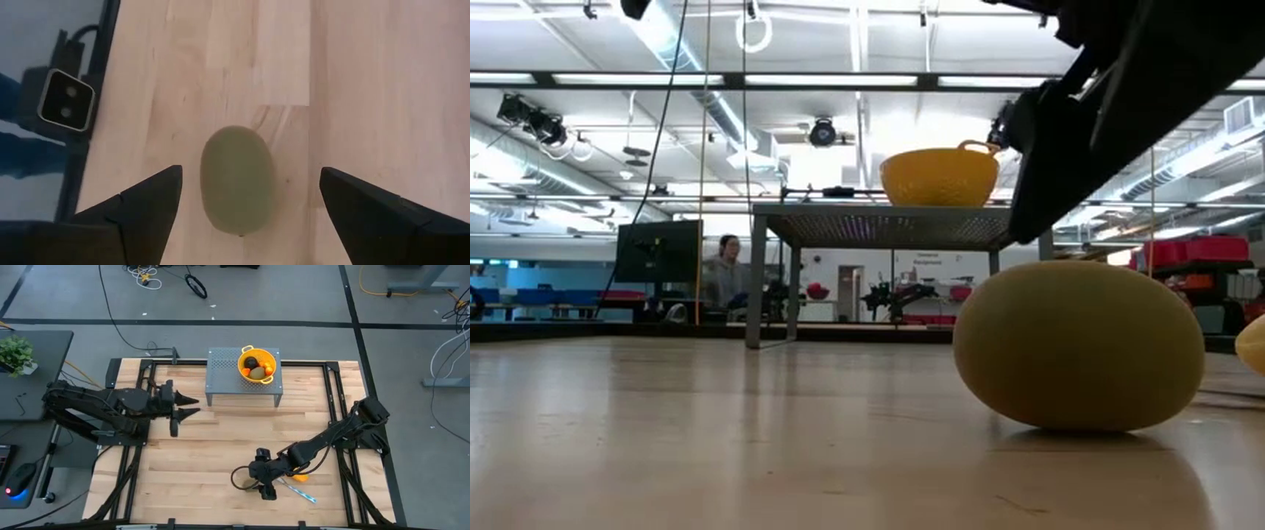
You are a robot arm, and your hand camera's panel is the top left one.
**Question:** Tell me the distance between the camera and point (x=186, y=161).
**Answer:** The depth is 0.200 meters.

**Question:** Of point (x=317, y=80) and the olive-green oval fruit at pixel (x=236, y=180), which sits deeper in the scene?
**Answer:** I think point (x=317, y=80).

**Question:** Quick one: depth of point (x=261, y=102)?
**Answer:** Estimated at 0.200 meters.

**Question:** I'd like the distance from the camera to point (x=244, y=119).
**Answer:** Somewhere near 0.199 meters.

**Question:** Where along the depth axis is point (x=338, y=158), counting from the camera?
**Answer:** The depth is 0.179 meters.

**Question:** Check whether the distance from the camera to point (x=289, y=117) exceeds 0.092 meters. Write 1 for yes and 0 for no.
**Answer:** 1

**Question:** Can you measure the olive-green oval fruit at pixel (x=236, y=180) to point (x=338, y=158)?
**Answer:** My estimate is 0.085 meters.

**Question:** What's the as-the-crow-flies distance from point (x=317, y=80) to point (x=186, y=161)?
**Answer:** They're about 0.128 meters apart.

